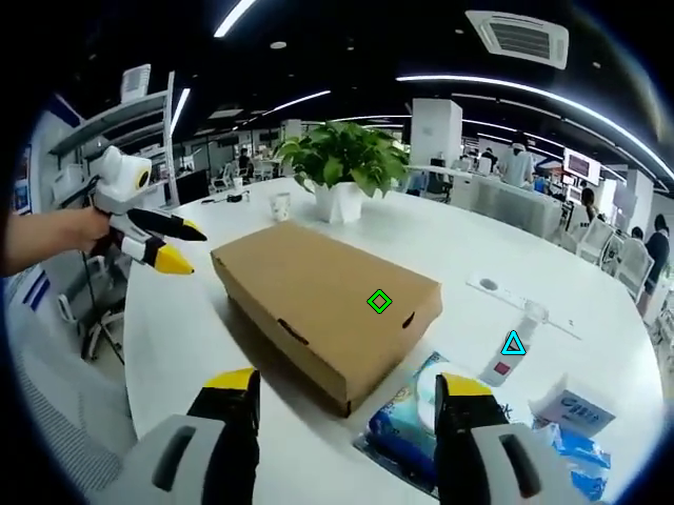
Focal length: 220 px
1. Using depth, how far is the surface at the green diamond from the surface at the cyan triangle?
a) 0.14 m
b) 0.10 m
a) 0.14 m
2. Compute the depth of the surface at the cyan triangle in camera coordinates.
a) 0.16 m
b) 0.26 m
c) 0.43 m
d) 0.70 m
a) 0.16 m
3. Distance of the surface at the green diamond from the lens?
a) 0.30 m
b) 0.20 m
b) 0.20 m
